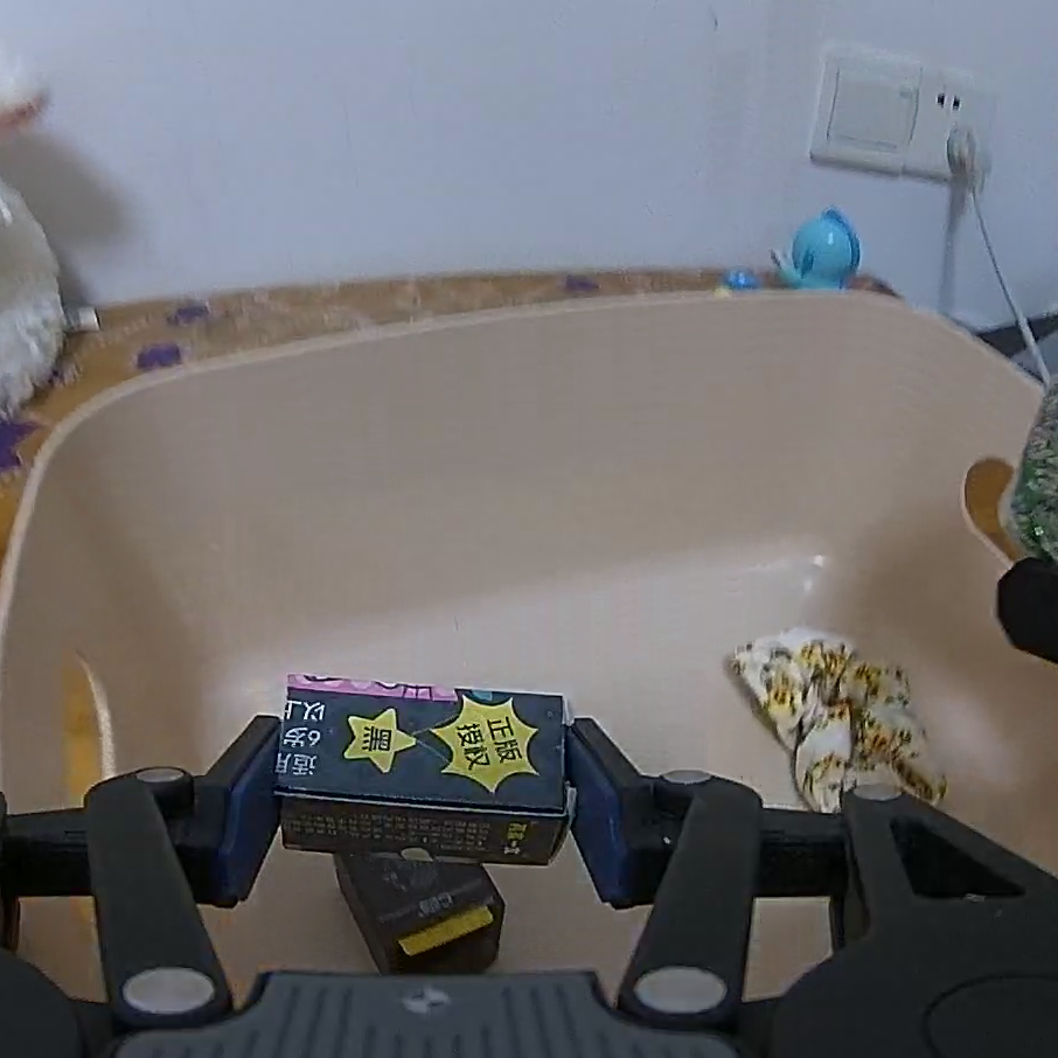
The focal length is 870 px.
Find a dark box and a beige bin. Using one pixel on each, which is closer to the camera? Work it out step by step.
Dark box: pixel (376, 765), depth ≈ 13.5 cm
Beige bin: pixel (577, 501), depth ≈ 30.0 cm
Comparison: 13.5 < 30.0
Answer: dark box
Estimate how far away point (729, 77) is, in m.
0.504
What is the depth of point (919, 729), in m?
0.252
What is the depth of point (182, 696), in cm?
27.4
